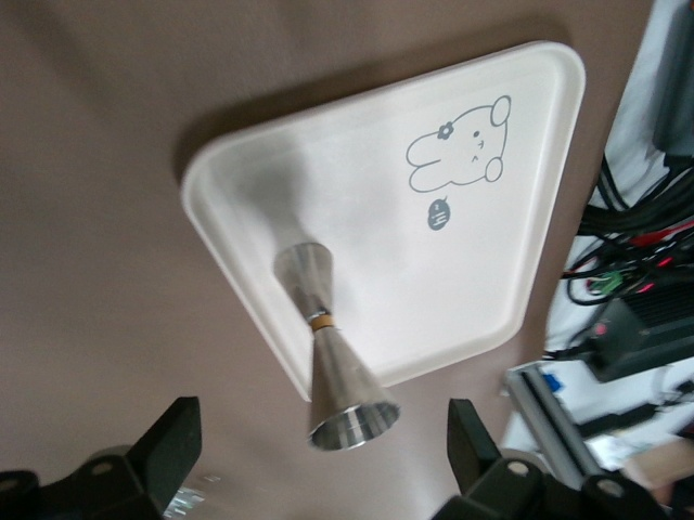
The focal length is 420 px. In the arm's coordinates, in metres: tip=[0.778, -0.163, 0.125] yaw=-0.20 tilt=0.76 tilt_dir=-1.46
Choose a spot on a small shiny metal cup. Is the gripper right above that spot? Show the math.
Small shiny metal cup: at (331, 363)
Going straight down, the gripper lands at: (271, 225)
Error right in the picture ≈ 0.012 m
Error up in the picture ≈ -0.020 m
Picture right, in the arm's axes = (cos(yaw), sin(yaw)) = (cos(-0.20), sin(-0.20)) = (0.980, -0.199)
Picture up, in the arm's axes = (-sin(yaw), cos(yaw)) = (0.199, 0.980)
Move = error right * picture right + error up * picture up = 0.012 * (0.980, -0.199) + (-0.020) * (0.199, 0.980) = (0.008, -0.022) m
New position = tip + move = (0.778, -0.163) + (0.008, -0.022) = (0.786, -0.185) m
Length of the move = sqrt(0.008^2 + (-0.022)^2) = 0.023 m
Lined up (within 0.02 m)? 0.023 >= 0.02, so no
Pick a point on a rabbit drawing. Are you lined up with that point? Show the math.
Rabbit drawing: at (464, 150)
Going straight down, the gripper lands at: (271, 225)
Error right in the picture ≈ 0.118 m
Error up in the picture ≈ 0.030 m
Picture right, in the arm's axes = (cos(yaw), sin(yaw)) = (cos(-0.20), sin(-0.20)) = (0.980, -0.199)
Picture up, in the arm's axes = (-sin(yaw), cos(yaw)) = (0.199, 0.980)
Move = error right * picture right + error up * picture up = 0.118 * (0.980, -0.199) + 0.030 * (0.199, 0.980) = (0.122, 0.006) m
New position = tip + move = (0.778, -0.163) + (0.122, 0.006) = (0.900, -0.157) m
Length of the move = sqrt(0.122^2 + 0.006^2) = 0.122 m
Lined up (within 0.02 m)? 0.122 >= 0.02, so no
